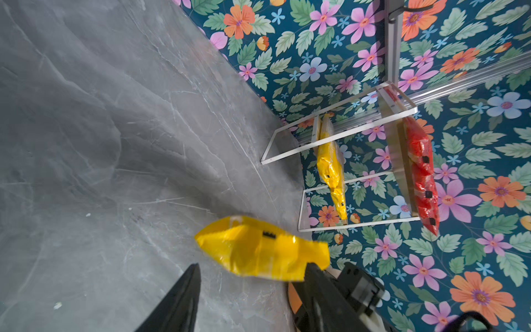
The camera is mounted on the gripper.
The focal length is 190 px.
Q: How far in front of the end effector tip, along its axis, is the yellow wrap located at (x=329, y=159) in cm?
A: 32.3
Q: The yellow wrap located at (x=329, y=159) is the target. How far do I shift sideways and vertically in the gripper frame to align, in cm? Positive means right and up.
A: (17.4, -8.6)
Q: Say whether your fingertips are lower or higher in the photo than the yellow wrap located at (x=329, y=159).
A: lower
